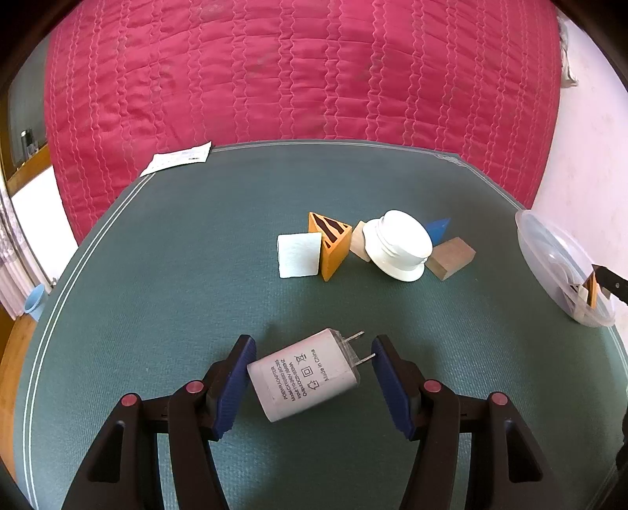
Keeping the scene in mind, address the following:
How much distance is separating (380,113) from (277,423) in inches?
23.66

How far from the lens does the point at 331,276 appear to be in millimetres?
191

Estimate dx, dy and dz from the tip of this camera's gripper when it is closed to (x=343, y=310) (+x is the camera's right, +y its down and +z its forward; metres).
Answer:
(0.020, -0.010, 0.039)

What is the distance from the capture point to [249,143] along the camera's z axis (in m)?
0.46

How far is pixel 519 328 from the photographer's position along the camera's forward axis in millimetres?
157

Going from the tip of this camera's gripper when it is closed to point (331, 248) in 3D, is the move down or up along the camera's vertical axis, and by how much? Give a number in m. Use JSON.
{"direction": "up", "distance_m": 0.054}

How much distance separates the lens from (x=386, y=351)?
10.0cm

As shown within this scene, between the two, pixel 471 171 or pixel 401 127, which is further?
pixel 401 127

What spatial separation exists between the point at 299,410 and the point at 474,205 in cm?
38.2

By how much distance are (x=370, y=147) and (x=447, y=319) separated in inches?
17.16

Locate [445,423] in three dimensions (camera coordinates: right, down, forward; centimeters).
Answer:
(4.0, 4.5, 5.6)

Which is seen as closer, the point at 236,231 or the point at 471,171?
the point at 236,231

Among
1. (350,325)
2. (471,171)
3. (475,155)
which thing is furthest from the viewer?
(475,155)

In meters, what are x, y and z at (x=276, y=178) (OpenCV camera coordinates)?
(-0.055, -0.137, 0.319)

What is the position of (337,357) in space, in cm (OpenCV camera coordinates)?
(0.9, 3.6, 10.0)

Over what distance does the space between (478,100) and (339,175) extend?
1.742 ft

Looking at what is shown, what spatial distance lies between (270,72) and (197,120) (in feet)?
0.63

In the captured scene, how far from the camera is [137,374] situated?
121 mm

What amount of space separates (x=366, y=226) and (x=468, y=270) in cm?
11.6

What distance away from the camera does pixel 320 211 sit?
0.852 ft

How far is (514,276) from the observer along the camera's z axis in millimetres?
204

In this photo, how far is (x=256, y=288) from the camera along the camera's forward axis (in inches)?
7.07

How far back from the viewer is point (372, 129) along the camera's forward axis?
1.594 feet

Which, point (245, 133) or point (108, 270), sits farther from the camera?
point (245, 133)

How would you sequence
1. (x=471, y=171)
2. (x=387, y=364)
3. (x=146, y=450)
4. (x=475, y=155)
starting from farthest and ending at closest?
(x=475, y=155), (x=471, y=171), (x=387, y=364), (x=146, y=450)

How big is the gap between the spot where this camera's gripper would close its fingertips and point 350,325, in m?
0.04

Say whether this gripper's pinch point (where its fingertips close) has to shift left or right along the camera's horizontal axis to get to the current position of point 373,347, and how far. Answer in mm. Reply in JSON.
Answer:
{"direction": "right", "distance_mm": 29}
